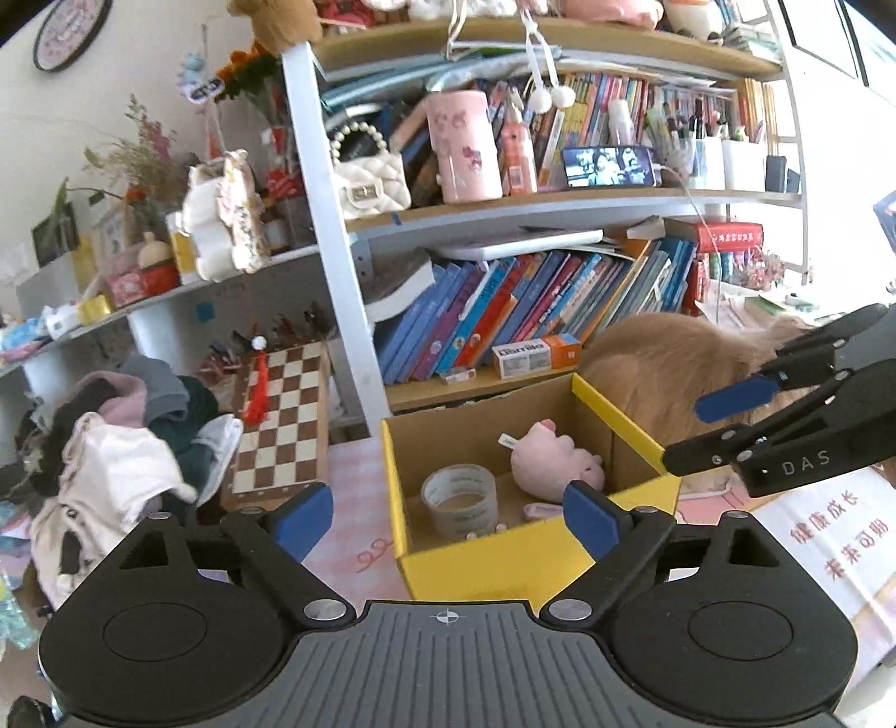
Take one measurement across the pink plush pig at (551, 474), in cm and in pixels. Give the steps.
Real size ≈ 7.2 cm
Edge pixels: (535, 497), (574, 444)
Apparent size = √((574 - 535)² + (497 - 444)²) = 66 px
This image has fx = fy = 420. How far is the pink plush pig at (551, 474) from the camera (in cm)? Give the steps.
Depth = focal length × real size / apparent size = 420 × 7.2 / 66 = 45.8 cm
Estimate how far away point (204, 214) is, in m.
0.434
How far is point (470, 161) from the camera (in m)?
0.509
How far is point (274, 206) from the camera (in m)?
0.599
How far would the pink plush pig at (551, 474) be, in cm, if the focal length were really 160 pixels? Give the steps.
Depth = focal length × real size / apparent size = 160 × 7.2 / 66 = 17.5 cm
